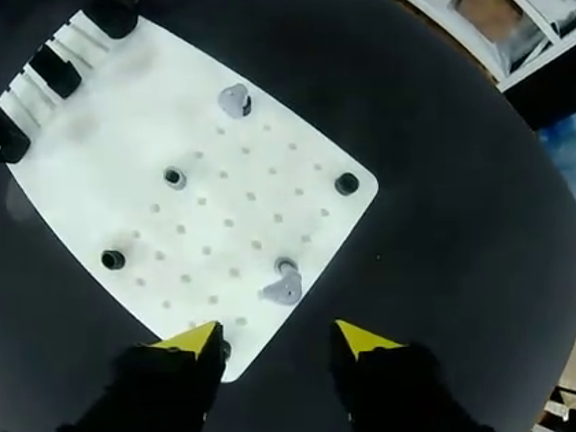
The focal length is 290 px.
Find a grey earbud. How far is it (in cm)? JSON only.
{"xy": [281, 283], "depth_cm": 13.6}
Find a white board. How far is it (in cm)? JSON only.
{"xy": [237, 183], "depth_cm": 16.5}
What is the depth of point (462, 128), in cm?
20.3
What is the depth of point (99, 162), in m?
0.153
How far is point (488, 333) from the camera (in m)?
0.189
